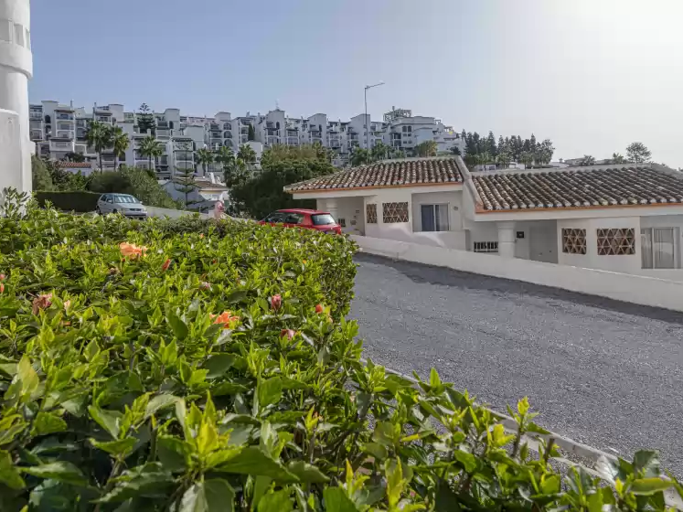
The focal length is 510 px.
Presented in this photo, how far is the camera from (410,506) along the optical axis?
3.52 feet

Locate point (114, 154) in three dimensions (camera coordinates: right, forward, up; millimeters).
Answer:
(-34864, 76981, 15535)

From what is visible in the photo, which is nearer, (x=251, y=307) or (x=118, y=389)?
(x=118, y=389)

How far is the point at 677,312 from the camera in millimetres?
12237

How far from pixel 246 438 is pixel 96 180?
46206 mm

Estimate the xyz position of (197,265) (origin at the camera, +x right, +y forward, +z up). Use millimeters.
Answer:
(-1155, 4022, -76)

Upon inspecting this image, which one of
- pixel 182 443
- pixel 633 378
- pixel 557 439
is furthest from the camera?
pixel 633 378

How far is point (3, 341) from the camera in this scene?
1.82 m

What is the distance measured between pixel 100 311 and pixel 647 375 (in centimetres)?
841

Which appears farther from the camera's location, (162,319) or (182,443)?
(162,319)

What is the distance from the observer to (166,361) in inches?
56.8

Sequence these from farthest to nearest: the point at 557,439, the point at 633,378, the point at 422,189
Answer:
the point at 422,189
the point at 633,378
the point at 557,439

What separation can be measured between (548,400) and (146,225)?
5690mm

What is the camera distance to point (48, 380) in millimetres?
1254

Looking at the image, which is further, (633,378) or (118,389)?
(633,378)

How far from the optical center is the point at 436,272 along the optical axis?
16.0m

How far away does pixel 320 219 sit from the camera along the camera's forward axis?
1942 cm

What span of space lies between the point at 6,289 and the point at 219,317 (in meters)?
1.37

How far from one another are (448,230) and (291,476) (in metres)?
21.7

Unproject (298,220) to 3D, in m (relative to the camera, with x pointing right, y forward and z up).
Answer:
(-1.68, 19.69, 1.37)

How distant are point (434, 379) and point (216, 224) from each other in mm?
8739

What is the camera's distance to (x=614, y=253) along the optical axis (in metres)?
18.1

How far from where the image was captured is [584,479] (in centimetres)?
127
